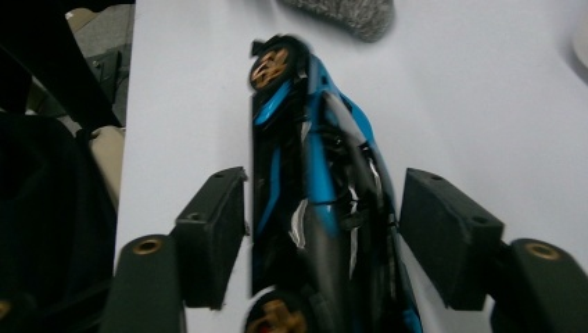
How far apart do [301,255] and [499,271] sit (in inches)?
1.80

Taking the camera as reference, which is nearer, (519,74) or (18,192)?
(519,74)

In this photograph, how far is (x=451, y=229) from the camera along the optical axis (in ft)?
0.24

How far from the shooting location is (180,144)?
0.18 meters

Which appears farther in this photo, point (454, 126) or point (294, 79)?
point (454, 126)

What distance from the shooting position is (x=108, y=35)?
137.2cm

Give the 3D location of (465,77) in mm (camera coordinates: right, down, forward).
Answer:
(102, -53, 178)

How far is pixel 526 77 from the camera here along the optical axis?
0.17 meters

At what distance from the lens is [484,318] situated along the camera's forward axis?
0.10 meters

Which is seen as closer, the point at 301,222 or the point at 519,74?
the point at 301,222

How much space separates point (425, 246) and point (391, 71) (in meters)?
0.13

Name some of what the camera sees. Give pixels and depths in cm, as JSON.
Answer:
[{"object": "car", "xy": [312, 172], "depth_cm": 8.8}]

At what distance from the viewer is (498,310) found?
64mm

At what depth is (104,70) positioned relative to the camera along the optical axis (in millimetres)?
1226

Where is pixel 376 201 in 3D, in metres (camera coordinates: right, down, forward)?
(0.025, 0.011, 0.090)

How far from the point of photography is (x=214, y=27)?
0.23 metres

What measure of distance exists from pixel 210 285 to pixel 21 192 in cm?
24.5

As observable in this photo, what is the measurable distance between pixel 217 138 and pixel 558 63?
203 millimetres
